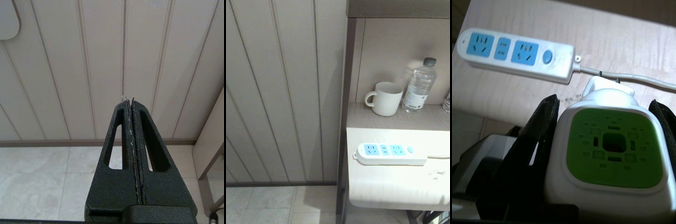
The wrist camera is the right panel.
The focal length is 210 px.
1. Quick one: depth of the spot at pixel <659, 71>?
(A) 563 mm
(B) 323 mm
(B) 323 mm
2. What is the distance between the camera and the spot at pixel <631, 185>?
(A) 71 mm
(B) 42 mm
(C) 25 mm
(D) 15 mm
(A) 71 mm
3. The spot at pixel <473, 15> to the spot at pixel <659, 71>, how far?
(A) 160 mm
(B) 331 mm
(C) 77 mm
(B) 331 mm
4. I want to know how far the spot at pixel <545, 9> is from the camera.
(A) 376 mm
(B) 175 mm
(A) 376 mm
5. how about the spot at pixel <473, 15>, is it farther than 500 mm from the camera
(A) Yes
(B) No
(B) No
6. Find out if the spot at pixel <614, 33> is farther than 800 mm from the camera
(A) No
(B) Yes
(A) No
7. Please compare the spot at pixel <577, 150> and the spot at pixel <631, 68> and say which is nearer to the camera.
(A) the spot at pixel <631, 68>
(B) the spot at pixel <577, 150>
(B) the spot at pixel <577, 150>
